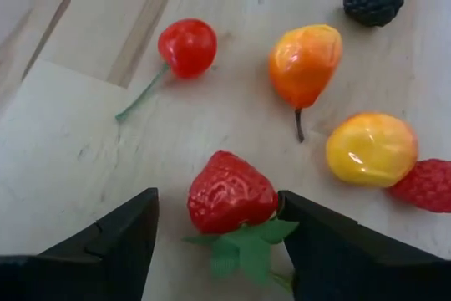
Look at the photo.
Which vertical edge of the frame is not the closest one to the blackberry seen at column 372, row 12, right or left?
Left
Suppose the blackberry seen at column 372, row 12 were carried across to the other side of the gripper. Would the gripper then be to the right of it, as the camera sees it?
Yes
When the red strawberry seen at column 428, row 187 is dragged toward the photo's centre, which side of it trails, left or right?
Right
